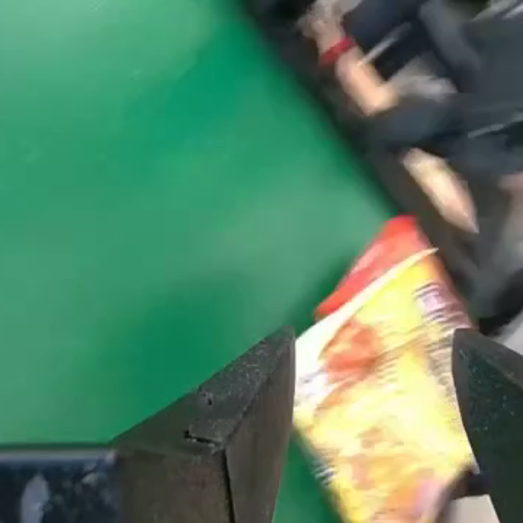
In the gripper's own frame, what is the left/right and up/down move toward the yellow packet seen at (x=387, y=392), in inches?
right by 1 inch; down by 3 inches
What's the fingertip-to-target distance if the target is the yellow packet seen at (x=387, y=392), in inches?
5 inches
